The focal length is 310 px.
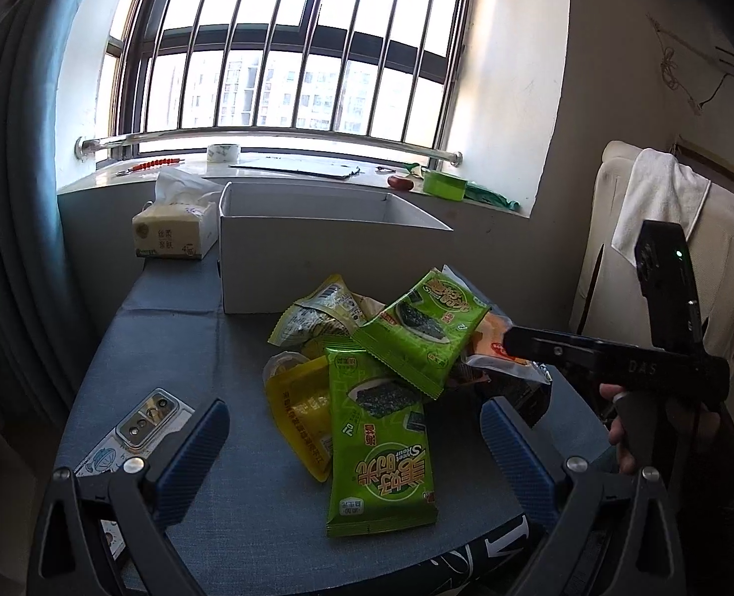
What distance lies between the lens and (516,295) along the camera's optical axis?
89.0 centimetres

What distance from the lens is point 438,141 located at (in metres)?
1.08

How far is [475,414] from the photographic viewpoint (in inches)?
10.82

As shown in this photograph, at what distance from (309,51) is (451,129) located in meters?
0.63

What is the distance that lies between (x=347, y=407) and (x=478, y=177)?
990 millimetres

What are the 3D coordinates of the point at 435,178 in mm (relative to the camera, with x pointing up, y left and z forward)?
(266, -153, 637)

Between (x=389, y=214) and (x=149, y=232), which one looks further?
(x=389, y=214)

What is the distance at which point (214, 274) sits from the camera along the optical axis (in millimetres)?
411

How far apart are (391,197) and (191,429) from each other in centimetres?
51.6

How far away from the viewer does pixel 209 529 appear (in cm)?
13.5

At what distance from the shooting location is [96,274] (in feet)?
1.55

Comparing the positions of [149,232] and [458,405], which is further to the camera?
[149,232]

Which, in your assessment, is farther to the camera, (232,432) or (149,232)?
(149,232)

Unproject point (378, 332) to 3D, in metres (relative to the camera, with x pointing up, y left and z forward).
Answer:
(-0.026, -0.009, 0.231)

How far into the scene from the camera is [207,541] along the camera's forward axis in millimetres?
127

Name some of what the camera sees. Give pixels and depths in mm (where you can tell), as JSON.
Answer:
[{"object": "orange packet", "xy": [500, 347]}, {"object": "white box", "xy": [313, 265], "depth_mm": 344}, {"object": "tissue pack", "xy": [176, 233], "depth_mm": 410}, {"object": "table", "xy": [174, 354], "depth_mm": 262}, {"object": "long green seaweed packet", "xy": [380, 439], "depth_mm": 194}, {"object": "phone", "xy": [139, 432], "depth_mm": 169}]

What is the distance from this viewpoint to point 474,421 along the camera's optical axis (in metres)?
0.27

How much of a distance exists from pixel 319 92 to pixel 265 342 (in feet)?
2.89
